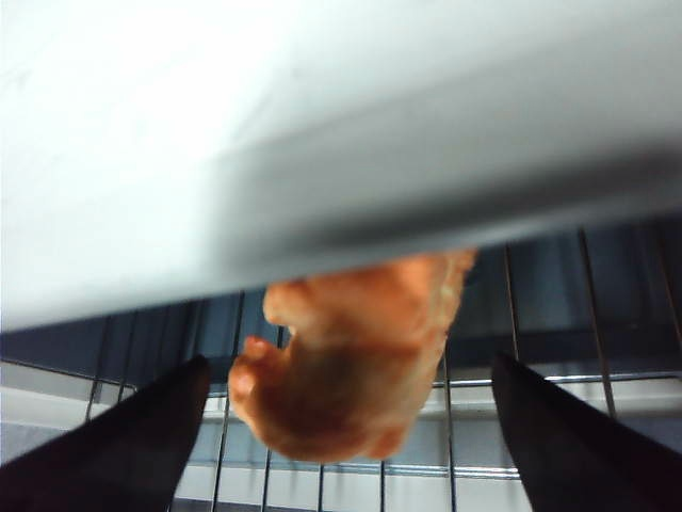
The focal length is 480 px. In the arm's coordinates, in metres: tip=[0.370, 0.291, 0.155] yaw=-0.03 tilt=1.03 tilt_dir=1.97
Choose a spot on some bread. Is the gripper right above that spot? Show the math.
Bread: at (351, 363)
Going straight down, the gripper lands at: (353, 369)
Gap right in the image: about -0.004 m
Gap up in the image: about 0.003 m
Image right, in the arm's axes = (cos(yaw), sin(yaw)) = (cos(-0.03), sin(-0.03)) = (1.000, -0.030)
Image up, in the arm's axes = (-sin(yaw), cos(yaw)) = (0.030, 1.000)
Move = gap right * image right + gap up * image up = -0.004 * (1.000, -0.030) + 0.003 * (0.030, 1.000) = (-0.004, 0.003) m
Goal = tip + move = (0.370, 0.291) + (-0.004, 0.003) = (0.366, 0.294) m
Distance to move = sqrt((-0.004)^2 + 0.003^2) = 0.005 m
Lined up (within 0.02 m)? 0.005 < 0.02, so yes
